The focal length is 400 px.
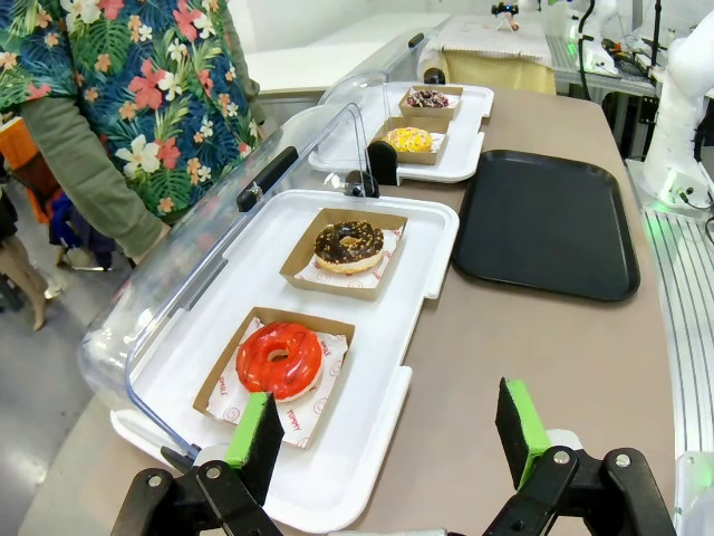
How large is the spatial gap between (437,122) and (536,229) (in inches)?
14.67

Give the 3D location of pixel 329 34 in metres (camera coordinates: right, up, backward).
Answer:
(-0.215, 1.544, -2.104)

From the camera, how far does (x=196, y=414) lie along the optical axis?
1.323ft

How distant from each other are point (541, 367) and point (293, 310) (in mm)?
299

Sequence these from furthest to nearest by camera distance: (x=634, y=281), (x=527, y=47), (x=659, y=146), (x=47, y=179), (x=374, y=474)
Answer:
(x=47, y=179) > (x=527, y=47) > (x=659, y=146) > (x=634, y=281) > (x=374, y=474)

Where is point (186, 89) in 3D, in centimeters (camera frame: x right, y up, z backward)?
(-29.7, 33.1, -57.1)

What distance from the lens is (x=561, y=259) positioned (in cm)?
50.1

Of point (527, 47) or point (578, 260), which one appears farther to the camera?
point (527, 47)

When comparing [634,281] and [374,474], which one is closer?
[374,474]

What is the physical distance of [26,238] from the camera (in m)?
2.624

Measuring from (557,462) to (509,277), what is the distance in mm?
427

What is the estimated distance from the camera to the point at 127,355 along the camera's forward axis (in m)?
0.246

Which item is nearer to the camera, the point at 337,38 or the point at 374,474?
the point at 374,474

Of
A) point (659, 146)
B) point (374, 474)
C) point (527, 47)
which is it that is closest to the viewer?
point (374, 474)

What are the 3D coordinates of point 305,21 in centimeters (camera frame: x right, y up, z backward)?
(-34.3, 152.7, -194.0)

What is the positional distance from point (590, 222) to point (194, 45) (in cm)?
70.9

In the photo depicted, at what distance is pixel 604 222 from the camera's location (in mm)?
543

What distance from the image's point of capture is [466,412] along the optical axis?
1.238ft

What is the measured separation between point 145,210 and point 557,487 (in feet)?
2.093

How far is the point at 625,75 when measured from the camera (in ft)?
5.086

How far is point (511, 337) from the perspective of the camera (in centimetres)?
43.2

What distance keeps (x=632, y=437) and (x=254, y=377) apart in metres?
0.390

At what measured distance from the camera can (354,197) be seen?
61.1cm
